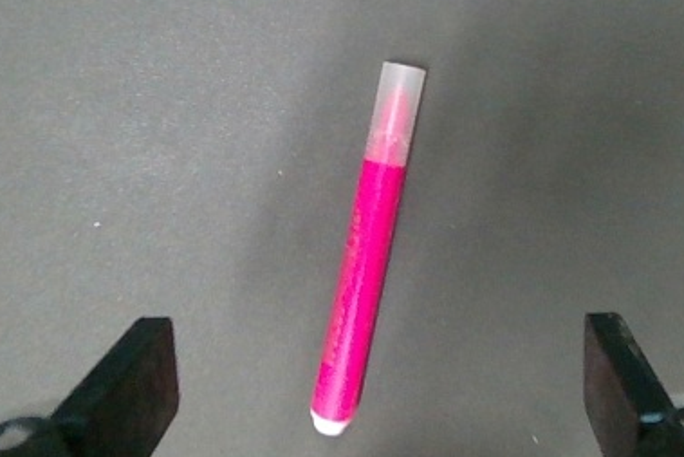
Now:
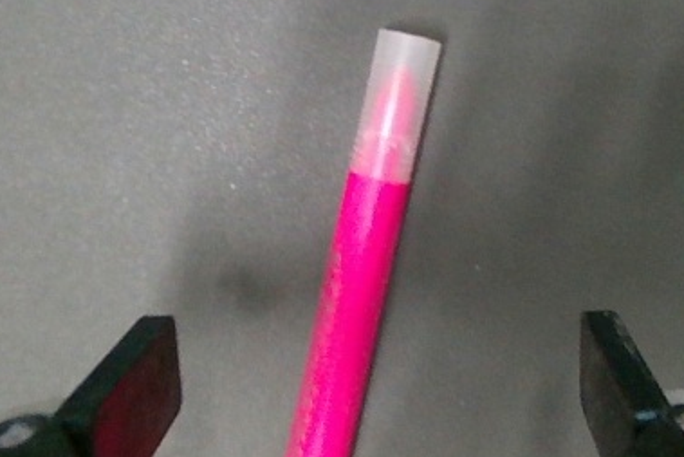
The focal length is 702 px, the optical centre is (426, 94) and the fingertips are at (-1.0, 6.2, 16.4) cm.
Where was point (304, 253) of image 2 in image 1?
[331, 216]
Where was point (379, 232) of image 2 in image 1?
[386, 199]
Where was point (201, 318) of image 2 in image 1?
[256, 264]
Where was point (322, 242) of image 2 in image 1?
[344, 208]
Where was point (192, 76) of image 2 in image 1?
[250, 95]
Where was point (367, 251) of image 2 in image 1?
[377, 213]
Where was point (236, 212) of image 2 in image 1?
[283, 190]
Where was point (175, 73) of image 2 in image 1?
[238, 93]
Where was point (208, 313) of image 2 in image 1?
[261, 260]
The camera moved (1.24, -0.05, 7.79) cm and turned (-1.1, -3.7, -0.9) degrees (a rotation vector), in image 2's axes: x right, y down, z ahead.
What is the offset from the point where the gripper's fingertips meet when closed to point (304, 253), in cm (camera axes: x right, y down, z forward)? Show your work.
In image 1: (331, 216)
Lens distortion: small
Corrected for the turn = (331, 216) rotated by (1.1, 3.7, 0.9) degrees = (375, 200)
Shift in x = 375 - 304 = 71 px
Pixels from centre = 375 - 426 = -51 px
Depth = (focal length · move right - pixels from centre · move ahead) / shift = (702 · 1.24 - (-51) · 7.79) / 71 = (870.48 - (-397.29)) / 71 = 1267.77 / 71 = 17.9 cm
Right of the camera = (x - centre x) · depth / focal length = (304 - 426) · 17.9 / 702 = -3.1 cm
Down from the camera = (y - centre y) · depth / focal length = (253 - 94) · 17.9 / 702 = 4.1 cm
Offset = (right, down, depth) - fingertips = (-3.1, 4.1, 17.9) - (-1.0, 6.2, 16.4) = (-2.1, -2.1, 1.5) cm
Between the fingers? no
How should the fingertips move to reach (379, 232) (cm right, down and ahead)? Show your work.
In image 1: (386, 199)
Lens distortion: small
Corrected for the turn = (386, 199) rotated by (1.1, 3.7, 0.9) degrees = (430, 185)
Shift in x = 430 - 379 = 51 px
Pixels from centre = 430 - 426 = 4 px
Depth = (focal length · move right - pixels from centre · move ahead) / shift = (702 · 1.24 - 4 · 7.79) / 51 = (870.48 - 31.16) / 51 = 839.32 / 51 = 16.5 cm
Right of the camera = (x - centre x) · depth / focal length = (379 - 426) · 16.5 / 702 = -1.1 cm
Down from the camera = (y - centre y) · depth / focal length = (232 - 94) · 16.5 / 702 = 3.2 cm
Offset = (right, down, depth) - fingertips = (-1.1, 3.2, 16.5) - (-1.0, 6.2, 16.4) = (-0.1, -3.0, 0.1) cm
Between the fingers? no
